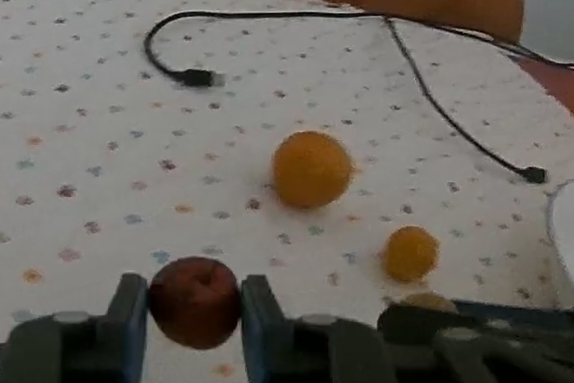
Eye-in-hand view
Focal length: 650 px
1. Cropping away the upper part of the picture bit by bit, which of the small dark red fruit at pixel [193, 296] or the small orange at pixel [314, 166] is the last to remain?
the small dark red fruit
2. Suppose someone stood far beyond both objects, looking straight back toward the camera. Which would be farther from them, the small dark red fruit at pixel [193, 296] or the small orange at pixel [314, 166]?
the small dark red fruit
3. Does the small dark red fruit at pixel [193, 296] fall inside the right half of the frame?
no
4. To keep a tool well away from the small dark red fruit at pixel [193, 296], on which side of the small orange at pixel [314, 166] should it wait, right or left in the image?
right
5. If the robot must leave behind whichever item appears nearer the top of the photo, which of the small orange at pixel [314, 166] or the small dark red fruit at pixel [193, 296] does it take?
the small dark red fruit
